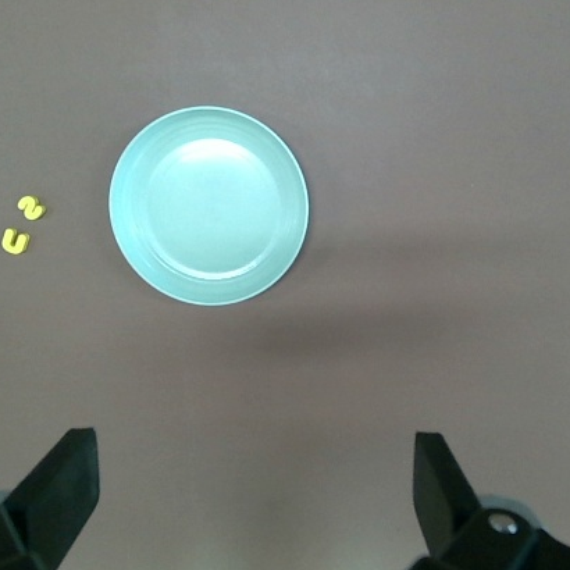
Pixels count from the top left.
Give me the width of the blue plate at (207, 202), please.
My estimate is 19.7 cm.
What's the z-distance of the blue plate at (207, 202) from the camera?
Its depth is about 55.5 cm.
